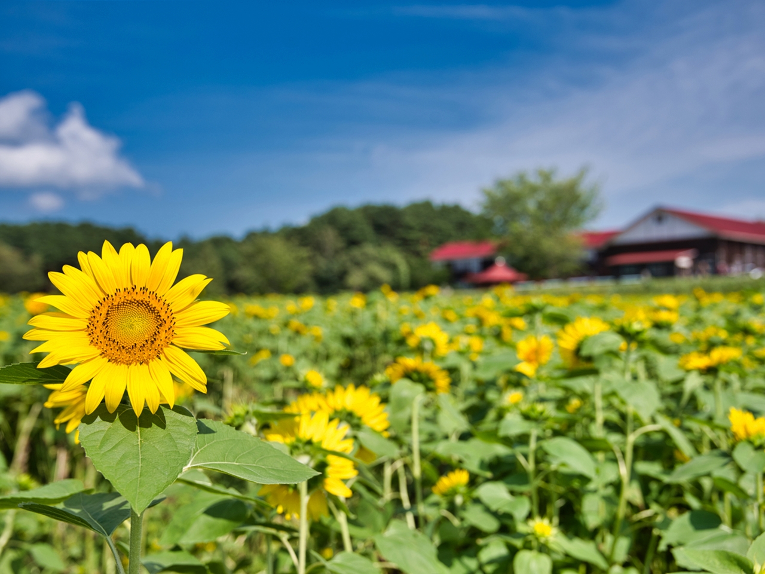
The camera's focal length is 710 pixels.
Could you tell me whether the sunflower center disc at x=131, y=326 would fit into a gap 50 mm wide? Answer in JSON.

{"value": false}

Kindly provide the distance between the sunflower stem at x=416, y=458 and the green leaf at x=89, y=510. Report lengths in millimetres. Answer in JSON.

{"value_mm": 453}

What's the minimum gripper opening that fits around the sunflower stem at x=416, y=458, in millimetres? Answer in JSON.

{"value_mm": 10}

